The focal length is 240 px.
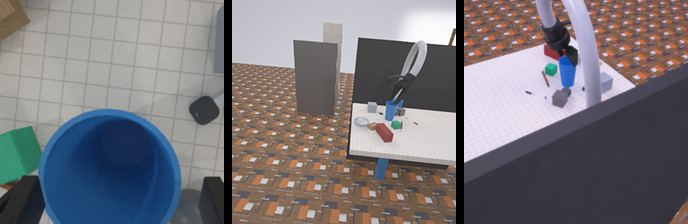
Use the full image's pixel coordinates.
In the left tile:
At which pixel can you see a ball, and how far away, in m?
[187, 208], 0.182 m

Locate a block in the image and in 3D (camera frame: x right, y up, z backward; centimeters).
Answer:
(7,156), at (-8.1, -3.5, -19.7)

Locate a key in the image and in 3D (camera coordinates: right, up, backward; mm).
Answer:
[209,106], at (85, 5, -206)

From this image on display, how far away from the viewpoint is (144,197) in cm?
15.2

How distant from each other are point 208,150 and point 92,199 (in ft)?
0.378

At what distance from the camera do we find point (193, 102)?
8.20 inches

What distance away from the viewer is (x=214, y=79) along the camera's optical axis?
0.683ft

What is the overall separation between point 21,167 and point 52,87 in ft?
0.247

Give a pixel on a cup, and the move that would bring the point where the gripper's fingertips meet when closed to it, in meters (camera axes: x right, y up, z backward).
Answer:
(109, 171), offset (-0.006, -0.014, -0.094)

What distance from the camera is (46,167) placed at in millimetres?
124

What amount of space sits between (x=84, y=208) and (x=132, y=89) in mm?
112

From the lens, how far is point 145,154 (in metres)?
0.215

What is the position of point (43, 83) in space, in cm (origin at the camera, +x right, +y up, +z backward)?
(-6.2, 2.6, -22.9)

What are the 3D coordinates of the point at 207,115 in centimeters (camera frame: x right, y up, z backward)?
(8.3, -0.3, -20.7)

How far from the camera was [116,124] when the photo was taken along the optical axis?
21.8 centimetres

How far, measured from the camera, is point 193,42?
8.24 inches

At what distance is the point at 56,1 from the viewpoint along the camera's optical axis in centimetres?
22.4

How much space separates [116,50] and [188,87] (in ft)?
0.236
